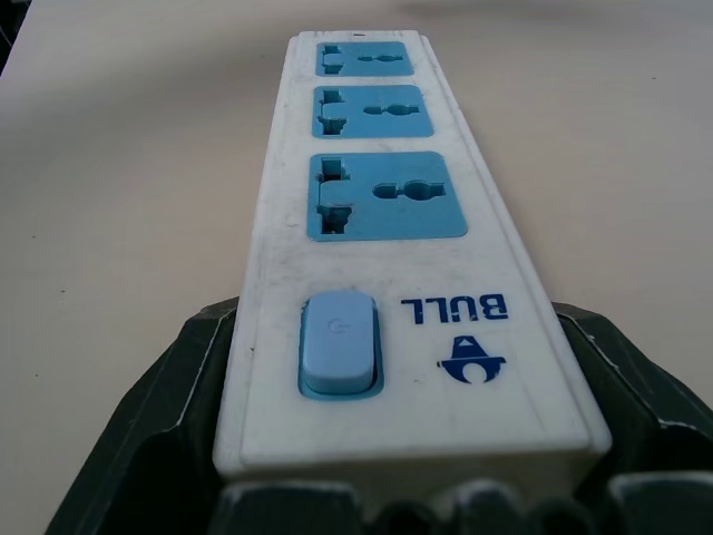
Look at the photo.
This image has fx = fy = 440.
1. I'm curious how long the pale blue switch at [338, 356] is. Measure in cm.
roughly 1.7 cm
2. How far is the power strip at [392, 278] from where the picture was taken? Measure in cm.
roughly 7.9 cm
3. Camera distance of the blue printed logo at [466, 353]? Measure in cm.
roughly 6.8 cm
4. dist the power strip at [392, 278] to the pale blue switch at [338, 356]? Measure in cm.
roughly 2.0 cm
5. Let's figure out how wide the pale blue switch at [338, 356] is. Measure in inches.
roughly 0.4 in
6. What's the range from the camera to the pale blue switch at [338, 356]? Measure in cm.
roughly 6.5 cm
